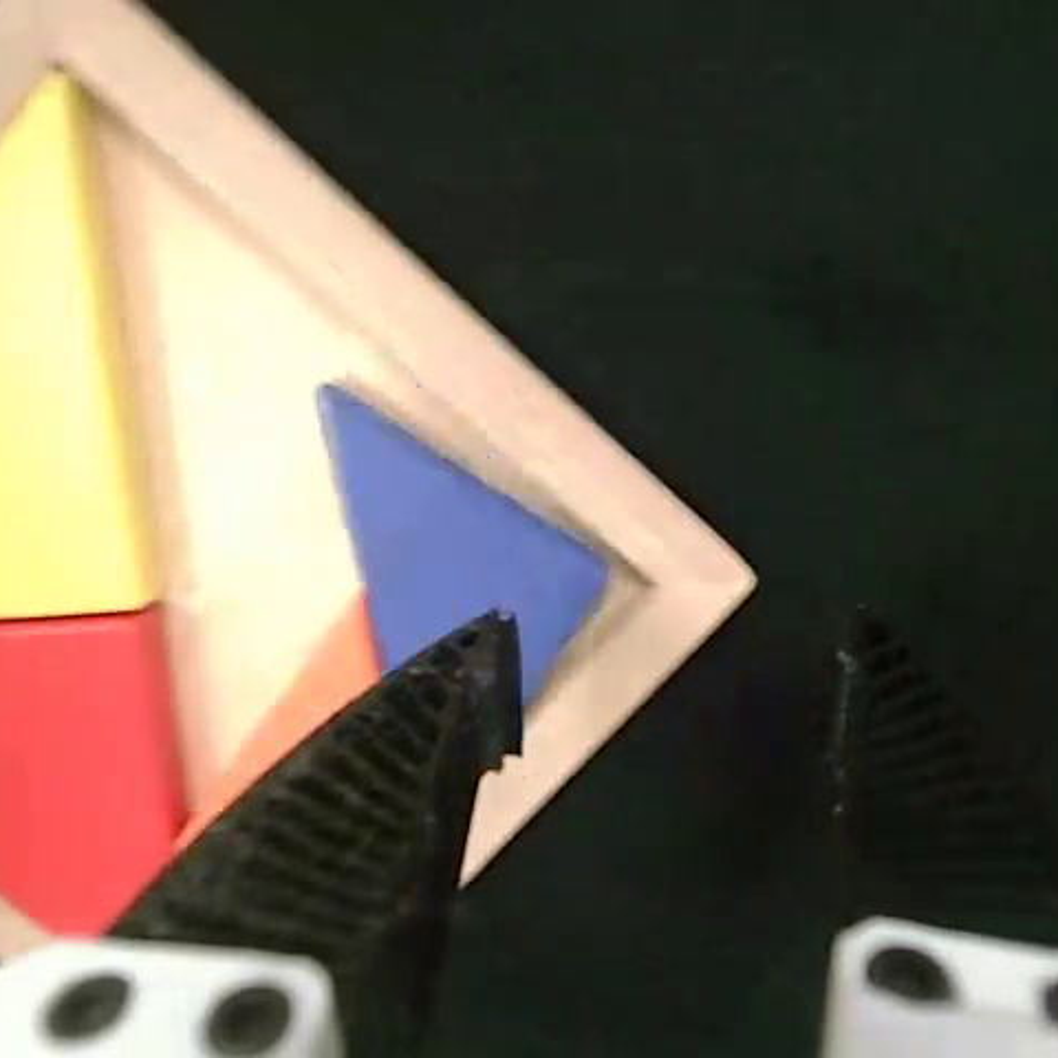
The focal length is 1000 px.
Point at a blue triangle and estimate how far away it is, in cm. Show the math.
Location: (450, 541)
Edges: (372, 636), (474, 476)
Apparent size = sqrt((474 - 372)^2 + (636 - 476)^2) = 190 px
True size ≈ 2.8 cm
Distance from the camera = focal length * true size / apparent size = 1000 * 2.8 / 190 = 14.7 cm
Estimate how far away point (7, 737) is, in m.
0.15
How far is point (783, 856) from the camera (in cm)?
16.5
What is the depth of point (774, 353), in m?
0.14
